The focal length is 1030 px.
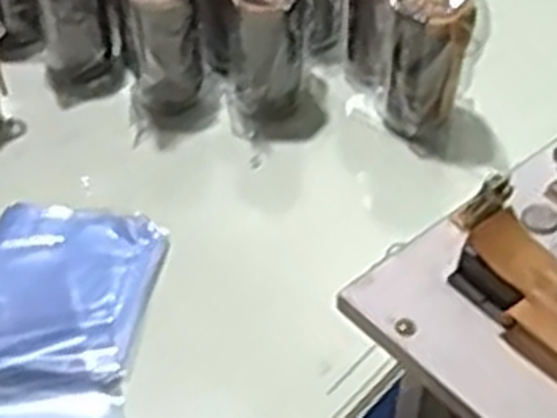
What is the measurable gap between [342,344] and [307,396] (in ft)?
0.169

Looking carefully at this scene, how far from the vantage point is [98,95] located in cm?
101.1

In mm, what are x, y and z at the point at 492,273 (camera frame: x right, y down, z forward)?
(127, 38, 626)

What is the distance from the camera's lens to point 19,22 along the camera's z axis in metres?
1.040

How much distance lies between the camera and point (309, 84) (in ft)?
3.280

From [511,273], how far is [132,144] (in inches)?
17.25

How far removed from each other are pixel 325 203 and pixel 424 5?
9.27 inches

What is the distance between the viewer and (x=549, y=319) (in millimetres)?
607

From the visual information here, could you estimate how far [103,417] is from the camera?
0.730 m

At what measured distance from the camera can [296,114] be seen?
97.3 cm

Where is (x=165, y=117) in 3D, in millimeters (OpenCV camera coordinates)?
(-108, -86, 972)

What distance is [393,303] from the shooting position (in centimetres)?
63.4

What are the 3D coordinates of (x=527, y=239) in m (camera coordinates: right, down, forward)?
(0.146, 0.018, 0.623)

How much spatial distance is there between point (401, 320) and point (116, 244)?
308 millimetres

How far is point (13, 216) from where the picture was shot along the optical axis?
0.875 m

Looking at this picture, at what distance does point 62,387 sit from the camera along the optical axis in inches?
30.08
